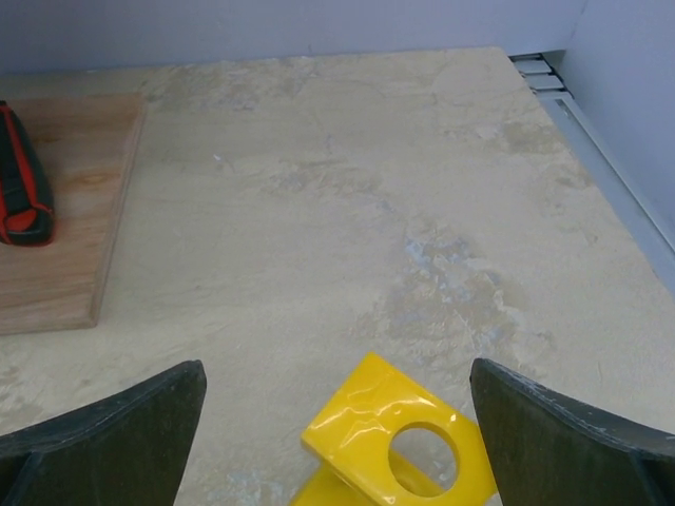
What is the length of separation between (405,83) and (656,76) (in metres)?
0.206

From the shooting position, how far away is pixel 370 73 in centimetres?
43.7

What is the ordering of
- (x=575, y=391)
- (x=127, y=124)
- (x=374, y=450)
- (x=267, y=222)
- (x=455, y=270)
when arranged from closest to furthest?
(x=374, y=450) < (x=575, y=391) < (x=455, y=270) < (x=267, y=222) < (x=127, y=124)

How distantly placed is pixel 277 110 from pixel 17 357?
0.265m

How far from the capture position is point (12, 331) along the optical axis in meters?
0.257

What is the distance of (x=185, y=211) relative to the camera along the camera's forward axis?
32.3 cm

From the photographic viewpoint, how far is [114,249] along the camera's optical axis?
0.301m

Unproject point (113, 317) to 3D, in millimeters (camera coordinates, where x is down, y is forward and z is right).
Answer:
(38, 270, -132)

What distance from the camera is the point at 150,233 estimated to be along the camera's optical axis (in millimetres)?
311

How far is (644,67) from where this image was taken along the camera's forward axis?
1.250 ft

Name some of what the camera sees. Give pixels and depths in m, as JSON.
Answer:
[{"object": "yellow holed rack", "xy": [382, 448], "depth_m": 0.142}]

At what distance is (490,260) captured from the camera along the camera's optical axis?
0.985ft

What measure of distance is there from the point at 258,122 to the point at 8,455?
0.353 meters

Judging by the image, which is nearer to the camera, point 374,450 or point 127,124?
point 374,450

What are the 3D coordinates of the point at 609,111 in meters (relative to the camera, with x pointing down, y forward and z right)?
(-0.134, 0.428, 0.256)

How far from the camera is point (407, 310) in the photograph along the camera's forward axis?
27.6 cm

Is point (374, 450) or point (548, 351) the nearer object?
point (374, 450)

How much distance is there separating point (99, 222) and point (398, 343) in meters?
0.206
